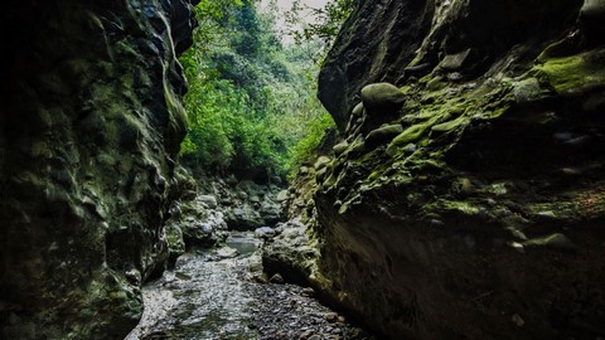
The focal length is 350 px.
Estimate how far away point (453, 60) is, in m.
4.305
